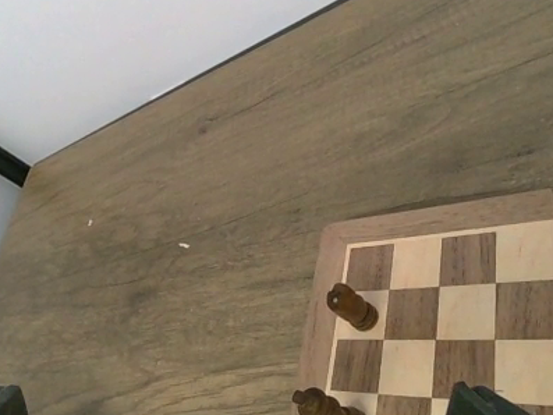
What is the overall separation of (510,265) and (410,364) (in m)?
0.074

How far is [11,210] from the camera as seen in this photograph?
2.800 feet

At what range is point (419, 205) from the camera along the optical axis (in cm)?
37.8

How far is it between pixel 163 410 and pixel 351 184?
22.8 cm

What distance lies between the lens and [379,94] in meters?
0.457

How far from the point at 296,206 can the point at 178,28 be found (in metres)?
0.312

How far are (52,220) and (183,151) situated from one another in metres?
0.232

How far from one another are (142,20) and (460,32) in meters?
0.363

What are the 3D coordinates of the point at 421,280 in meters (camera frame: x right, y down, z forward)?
(0.082, 0.042, 0.319)

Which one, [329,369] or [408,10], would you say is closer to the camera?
[329,369]

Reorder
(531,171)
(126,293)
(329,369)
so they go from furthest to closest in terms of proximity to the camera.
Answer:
1. (126,293)
2. (531,171)
3. (329,369)

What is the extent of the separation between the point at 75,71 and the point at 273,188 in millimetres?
383

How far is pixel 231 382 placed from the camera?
0.391m

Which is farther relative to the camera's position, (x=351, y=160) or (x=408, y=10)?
(x=408, y=10)

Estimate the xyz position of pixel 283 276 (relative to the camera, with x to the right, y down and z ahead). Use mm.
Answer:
(5, 53, 415)

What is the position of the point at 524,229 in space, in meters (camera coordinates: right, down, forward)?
(0.131, 0.012, 0.300)

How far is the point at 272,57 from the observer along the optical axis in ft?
1.904

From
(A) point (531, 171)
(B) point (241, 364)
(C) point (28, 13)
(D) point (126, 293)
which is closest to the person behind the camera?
(A) point (531, 171)

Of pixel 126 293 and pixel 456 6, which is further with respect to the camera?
pixel 126 293

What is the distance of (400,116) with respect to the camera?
431mm

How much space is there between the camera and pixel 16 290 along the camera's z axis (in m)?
0.650

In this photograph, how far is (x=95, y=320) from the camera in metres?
0.524

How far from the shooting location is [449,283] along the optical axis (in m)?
0.309
